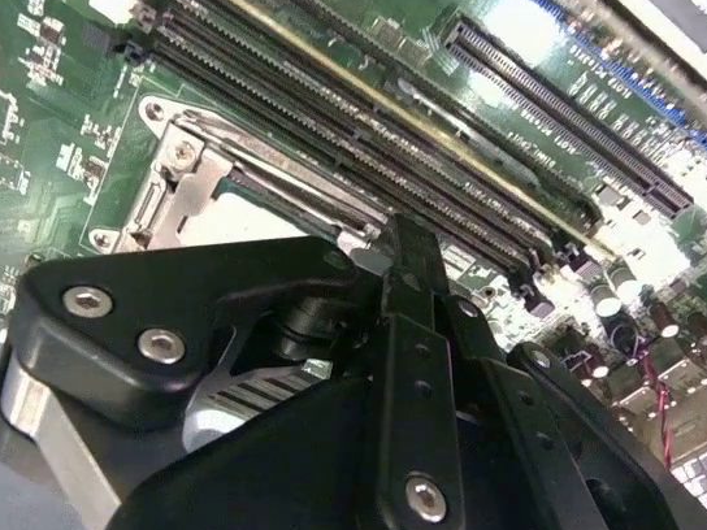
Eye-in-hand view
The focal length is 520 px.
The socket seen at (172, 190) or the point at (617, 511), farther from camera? The socket seen at (172, 190).
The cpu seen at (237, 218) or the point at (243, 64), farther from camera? The cpu seen at (237, 218).
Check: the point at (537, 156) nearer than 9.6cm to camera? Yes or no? No.
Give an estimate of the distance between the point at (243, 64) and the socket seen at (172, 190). About 5cm.
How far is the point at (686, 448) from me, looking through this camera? About 18cm.
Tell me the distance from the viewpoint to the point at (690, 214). About 17cm.
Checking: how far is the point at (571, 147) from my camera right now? About 16cm.
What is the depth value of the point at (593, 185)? About 16cm.
